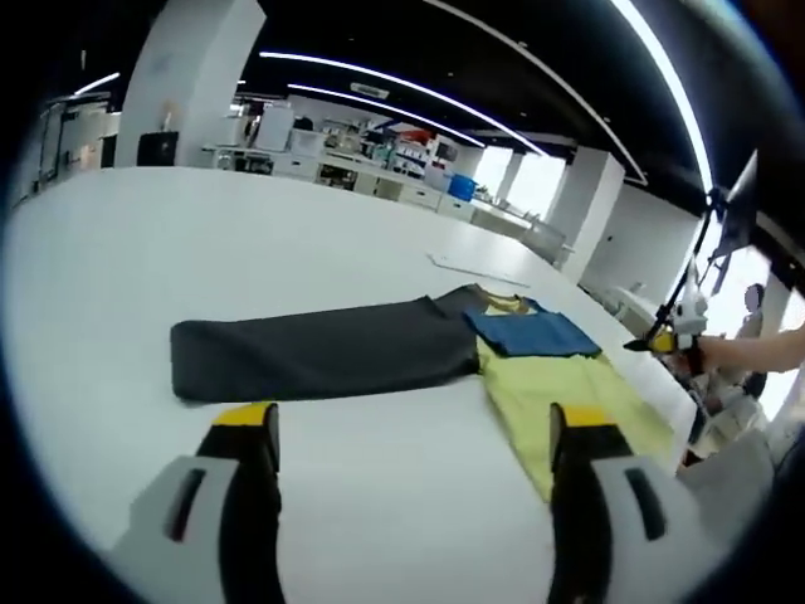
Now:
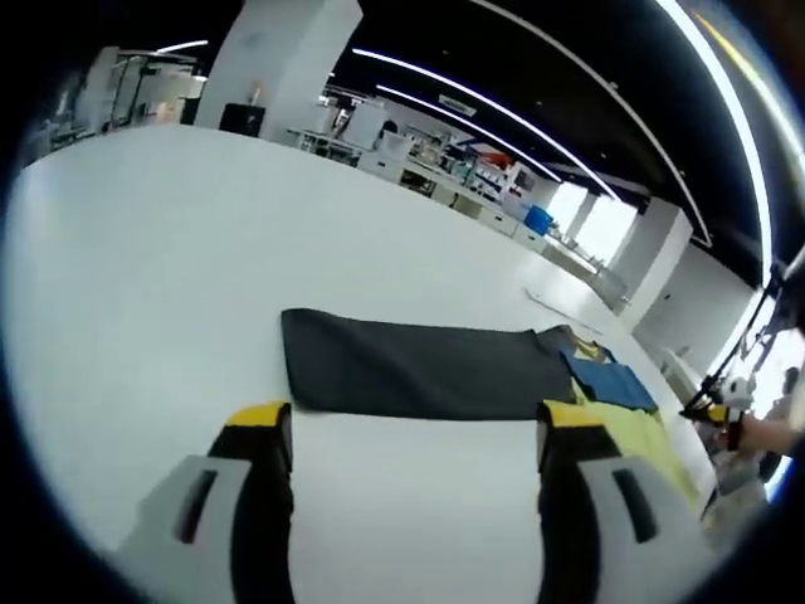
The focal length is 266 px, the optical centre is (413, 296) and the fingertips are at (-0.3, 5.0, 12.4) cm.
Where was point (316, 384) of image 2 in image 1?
[197, 384]
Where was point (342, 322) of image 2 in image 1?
[221, 326]
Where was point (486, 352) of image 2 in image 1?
[370, 327]
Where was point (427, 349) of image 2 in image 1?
[302, 335]
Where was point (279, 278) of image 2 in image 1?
[178, 294]
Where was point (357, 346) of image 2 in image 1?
[236, 345]
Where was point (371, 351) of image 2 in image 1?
[247, 348]
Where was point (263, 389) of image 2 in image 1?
[159, 395]
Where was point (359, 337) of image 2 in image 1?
[237, 337]
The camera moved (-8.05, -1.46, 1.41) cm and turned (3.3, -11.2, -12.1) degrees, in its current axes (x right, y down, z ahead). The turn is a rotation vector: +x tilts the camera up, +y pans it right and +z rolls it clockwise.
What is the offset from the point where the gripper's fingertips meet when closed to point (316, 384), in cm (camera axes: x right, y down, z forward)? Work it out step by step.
Match in image 1: (197, 384)
Lens distortion: too large to triangulate
Estimated depth ≈ 16.6 cm
Right of the camera ≈ -6.6 cm
Down from the camera ≈ 6.0 cm
From the fingertips = (right, down, depth) - fingertips = (-6.6, 6.0, 16.6) - (-0.3, 5.0, 12.4) = (-6.3, 1.0, 4.2) cm
Is that point where the fingertips would close? no
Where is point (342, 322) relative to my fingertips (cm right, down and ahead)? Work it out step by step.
Match in image 1: (221, 326)
Lens distortion: too large to triangulate
Estimated depth ≈ 22.5 cm
Right of the camera = (x - centre x) · depth / focal length = (342 - 413) · 22.5 / 266 = -6.0 cm
Down from the camera = (y - centre y) · depth / focal length = (322 - 296) · 22.5 / 266 = 2.2 cm
From the fingertips = (right, down, depth) - fingertips = (-6.0, 2.2, 22.5) - (-0.3, 5.0, 12.4) = (-5.7, -2.8, 10.1) cm
Is that point where the fingertips would close? no
